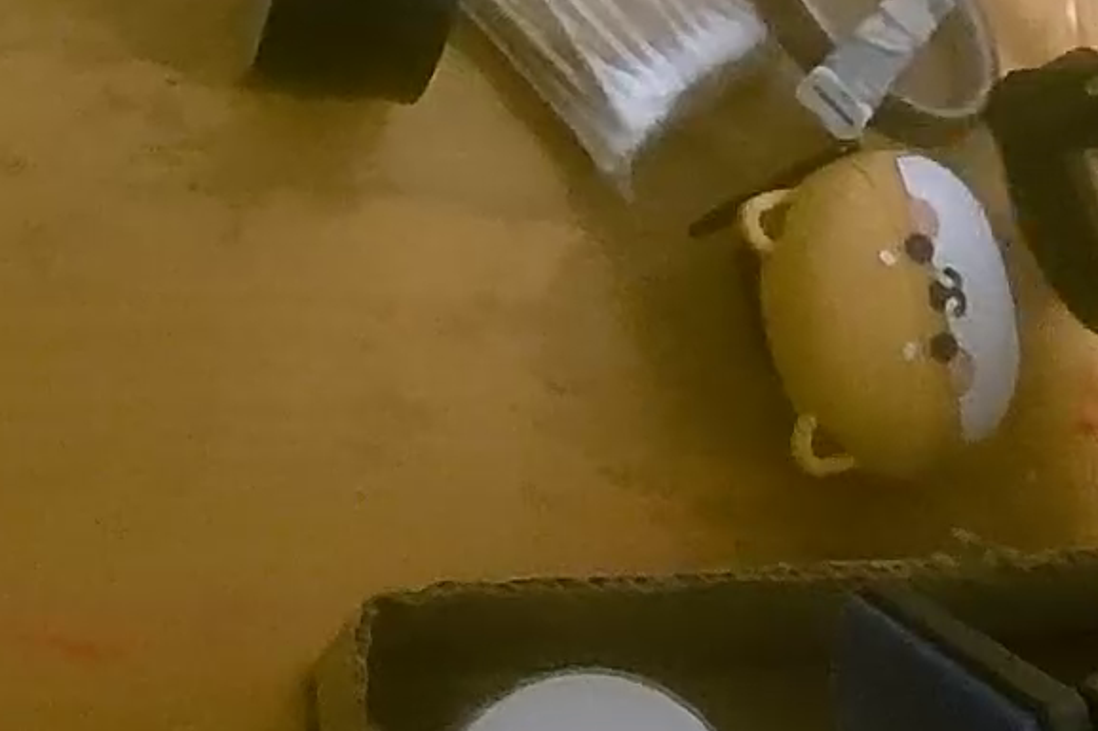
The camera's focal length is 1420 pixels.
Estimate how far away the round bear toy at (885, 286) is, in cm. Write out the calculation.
Physical span ≈ 6.9 cm
Edges: (852, 154), (931, 471)
Span in pixels = √((931 − 852)² + (471 − 154)²) = 327 px
Depth = focal length × physical span ÷ span in pixels = 1420 × 6.9 ÷ 327 = 30.0 cm
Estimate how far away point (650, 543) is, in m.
0.301
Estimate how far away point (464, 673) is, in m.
0.218
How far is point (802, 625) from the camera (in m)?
0.263
